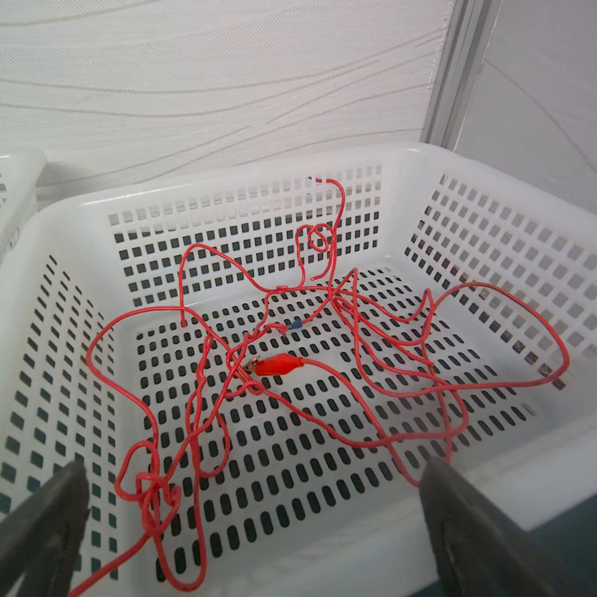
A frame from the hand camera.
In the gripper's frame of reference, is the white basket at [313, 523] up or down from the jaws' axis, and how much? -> 10.2 cm down
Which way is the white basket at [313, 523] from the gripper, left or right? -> Right
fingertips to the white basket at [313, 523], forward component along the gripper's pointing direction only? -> 4.7 cm
